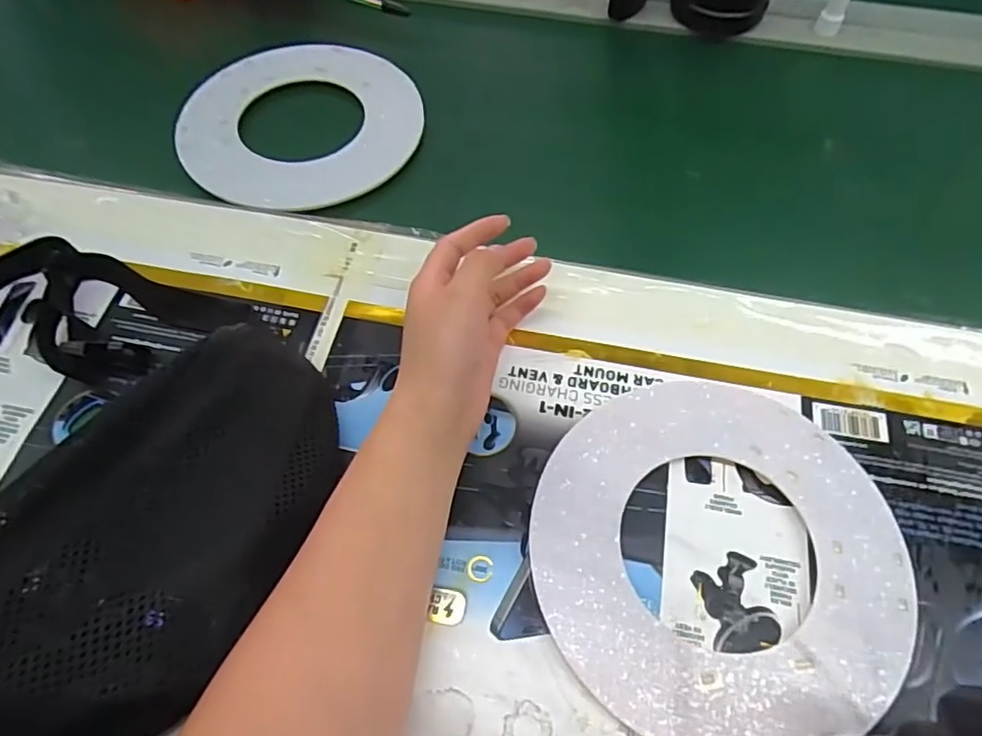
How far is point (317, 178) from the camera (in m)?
0.490
